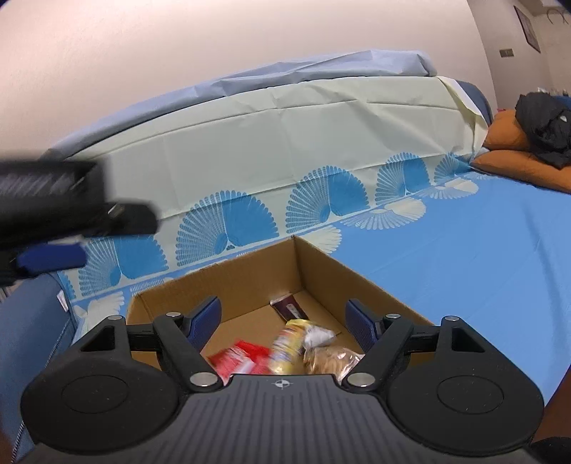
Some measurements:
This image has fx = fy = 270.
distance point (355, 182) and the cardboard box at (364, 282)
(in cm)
55.6
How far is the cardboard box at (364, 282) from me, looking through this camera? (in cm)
26.1
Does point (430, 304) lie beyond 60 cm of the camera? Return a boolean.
false
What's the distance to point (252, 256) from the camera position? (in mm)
403
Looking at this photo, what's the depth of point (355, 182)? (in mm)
759
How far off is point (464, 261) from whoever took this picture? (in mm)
426
